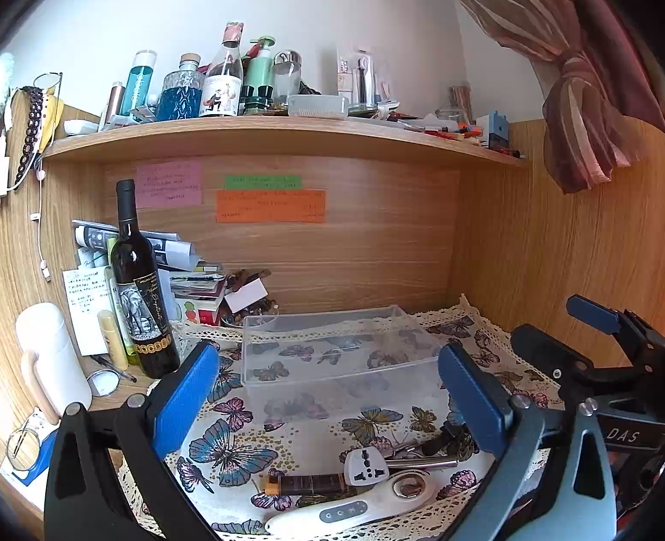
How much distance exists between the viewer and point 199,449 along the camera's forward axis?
212 millimetres

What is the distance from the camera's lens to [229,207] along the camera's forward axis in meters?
0.458

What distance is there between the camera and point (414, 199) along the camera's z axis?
53.7cm

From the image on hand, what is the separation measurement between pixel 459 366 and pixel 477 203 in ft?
1.685

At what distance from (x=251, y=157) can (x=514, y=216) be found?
1.629 feet

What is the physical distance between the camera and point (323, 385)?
0.265 meters

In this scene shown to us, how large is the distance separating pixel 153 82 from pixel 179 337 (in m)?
0.479

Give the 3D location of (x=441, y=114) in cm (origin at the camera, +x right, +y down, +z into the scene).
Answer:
(20.3, -28.8, 39.8)

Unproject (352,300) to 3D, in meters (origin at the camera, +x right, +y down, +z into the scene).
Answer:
(0.043, 0.066, 0.572)

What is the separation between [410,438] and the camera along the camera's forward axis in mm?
256

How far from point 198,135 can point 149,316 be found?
0.797 ft

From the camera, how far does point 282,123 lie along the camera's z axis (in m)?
0.245

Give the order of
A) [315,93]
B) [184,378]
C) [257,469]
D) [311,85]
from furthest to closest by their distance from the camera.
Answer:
[311,85], [315,93], [257,469], [184,378]

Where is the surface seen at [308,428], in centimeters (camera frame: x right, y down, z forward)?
(-2.7, 18.5, 26.9)

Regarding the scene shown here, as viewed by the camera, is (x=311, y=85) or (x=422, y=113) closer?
(x=311, y=85)

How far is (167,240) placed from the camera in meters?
0.335

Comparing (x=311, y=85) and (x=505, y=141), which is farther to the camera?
(x=311, y=85)

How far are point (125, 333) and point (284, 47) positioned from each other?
61.0 centimetres

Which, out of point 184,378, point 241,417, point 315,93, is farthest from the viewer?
point 315,93

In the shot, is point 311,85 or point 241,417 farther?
point 311,85

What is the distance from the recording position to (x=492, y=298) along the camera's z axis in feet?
1.510

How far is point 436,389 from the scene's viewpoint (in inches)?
12.83

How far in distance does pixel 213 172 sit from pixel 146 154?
135mm
